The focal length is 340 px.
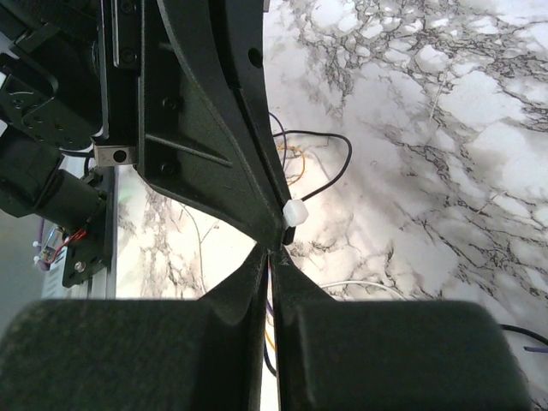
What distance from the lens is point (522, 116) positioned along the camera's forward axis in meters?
0.223

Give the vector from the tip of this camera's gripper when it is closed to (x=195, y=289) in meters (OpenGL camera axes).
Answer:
(-0.062, -0.052, -0.137)

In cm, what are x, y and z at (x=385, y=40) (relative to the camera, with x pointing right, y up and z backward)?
(11.0, 16.6, -33.3)

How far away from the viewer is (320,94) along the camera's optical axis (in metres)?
0.339

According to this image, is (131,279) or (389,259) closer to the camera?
(389,259)

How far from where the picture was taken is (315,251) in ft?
0.815

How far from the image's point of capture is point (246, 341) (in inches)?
1.81

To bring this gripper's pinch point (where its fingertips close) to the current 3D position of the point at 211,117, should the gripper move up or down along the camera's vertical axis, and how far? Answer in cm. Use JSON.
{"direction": "up", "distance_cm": 5.3}

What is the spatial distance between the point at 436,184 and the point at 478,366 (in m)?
0.222

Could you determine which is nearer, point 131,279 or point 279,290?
point 279,290

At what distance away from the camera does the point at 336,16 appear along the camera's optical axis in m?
0.400

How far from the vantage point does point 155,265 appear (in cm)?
32.7

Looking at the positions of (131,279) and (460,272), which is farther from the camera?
(131,279)

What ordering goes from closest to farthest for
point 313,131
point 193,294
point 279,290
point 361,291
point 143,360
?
1. point 143,360
2. point 279,290
3. point 361,291
4. point 193,294
5. point 313,131

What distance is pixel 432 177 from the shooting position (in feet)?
0.762

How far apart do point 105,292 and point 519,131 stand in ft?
1.276

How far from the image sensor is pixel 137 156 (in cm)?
15.8

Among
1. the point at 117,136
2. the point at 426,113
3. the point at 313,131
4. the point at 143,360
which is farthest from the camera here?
the point at 313,131

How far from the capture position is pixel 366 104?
30.1cm

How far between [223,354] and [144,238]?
1.129ft

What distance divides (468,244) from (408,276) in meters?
0.040

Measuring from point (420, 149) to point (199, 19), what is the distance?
186 millimetres

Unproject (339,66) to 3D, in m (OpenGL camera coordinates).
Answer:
(0.066, 0.147, -0.348)

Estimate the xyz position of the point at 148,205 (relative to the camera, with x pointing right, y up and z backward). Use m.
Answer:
(-0.147, 0.002, -0.387)

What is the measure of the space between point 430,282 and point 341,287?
0.181 ft

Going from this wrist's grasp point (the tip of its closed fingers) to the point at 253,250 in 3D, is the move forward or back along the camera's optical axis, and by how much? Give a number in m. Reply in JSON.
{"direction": "back", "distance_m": 0.020}

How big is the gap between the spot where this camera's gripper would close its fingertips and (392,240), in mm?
112
